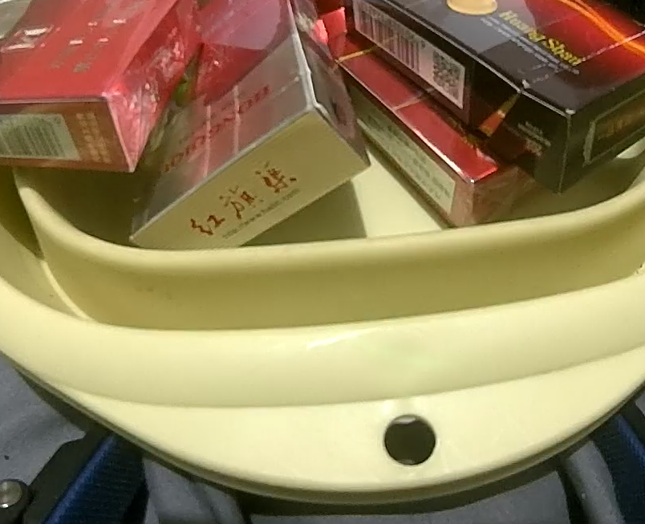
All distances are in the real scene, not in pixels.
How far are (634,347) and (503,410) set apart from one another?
1.01 inches

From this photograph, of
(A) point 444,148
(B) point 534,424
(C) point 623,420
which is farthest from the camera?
(A) point 444,148

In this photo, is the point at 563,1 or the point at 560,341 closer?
the point at 560,341

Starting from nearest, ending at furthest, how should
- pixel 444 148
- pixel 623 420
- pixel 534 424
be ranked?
pixel 534 424 < pixel 623 420 < pixel 444 148

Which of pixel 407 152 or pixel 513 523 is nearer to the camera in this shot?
pixel 513 523

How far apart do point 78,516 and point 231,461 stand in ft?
0.14

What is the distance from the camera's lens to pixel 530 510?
0.09 m

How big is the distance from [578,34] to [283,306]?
0.09 meters

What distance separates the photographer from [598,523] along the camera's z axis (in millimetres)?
87

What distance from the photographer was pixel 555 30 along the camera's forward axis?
0.10 meters

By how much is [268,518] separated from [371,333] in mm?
60

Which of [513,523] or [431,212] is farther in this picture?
[431,212]

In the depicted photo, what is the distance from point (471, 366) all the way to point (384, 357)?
0.01 m

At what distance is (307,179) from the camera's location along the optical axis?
0.10 meters

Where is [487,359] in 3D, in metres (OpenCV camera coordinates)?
(0.023, 0.014, 0.066)

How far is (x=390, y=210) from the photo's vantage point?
13.5 cm

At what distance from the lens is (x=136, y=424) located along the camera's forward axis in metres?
0.07

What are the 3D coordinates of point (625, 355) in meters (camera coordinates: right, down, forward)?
(0.048, 0.015, 0.067)

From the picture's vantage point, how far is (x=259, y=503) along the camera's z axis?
10.1cm

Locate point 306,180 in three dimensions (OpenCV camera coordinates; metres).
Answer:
(-0.003, -0.016, 0.099)

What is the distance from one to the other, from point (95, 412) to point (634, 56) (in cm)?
13.5

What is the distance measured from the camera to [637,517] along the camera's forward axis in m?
0.08

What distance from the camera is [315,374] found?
6.7 centimetres
